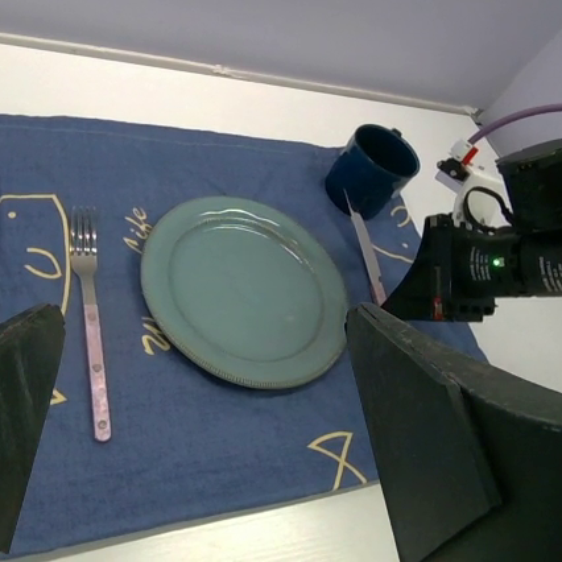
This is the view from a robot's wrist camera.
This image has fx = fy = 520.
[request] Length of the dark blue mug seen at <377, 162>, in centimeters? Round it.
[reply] 12cm
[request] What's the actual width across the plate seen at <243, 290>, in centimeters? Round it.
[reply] 22cm
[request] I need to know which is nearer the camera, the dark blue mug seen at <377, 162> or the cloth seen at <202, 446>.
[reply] the cloth
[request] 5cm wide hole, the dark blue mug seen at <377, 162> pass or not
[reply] no
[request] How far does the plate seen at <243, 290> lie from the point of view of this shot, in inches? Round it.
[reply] 20in
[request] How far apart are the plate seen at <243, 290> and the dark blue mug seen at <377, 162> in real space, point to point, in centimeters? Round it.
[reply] 27cm
